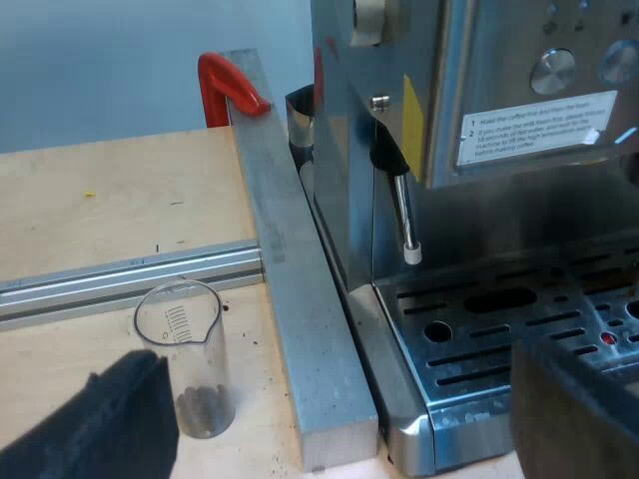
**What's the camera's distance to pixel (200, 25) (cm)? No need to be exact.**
113 cm.

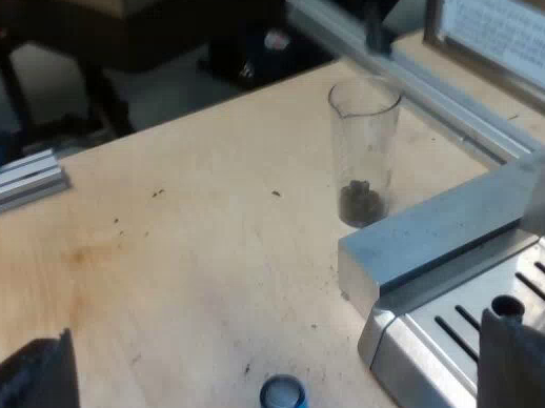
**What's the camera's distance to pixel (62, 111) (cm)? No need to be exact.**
202 cm.

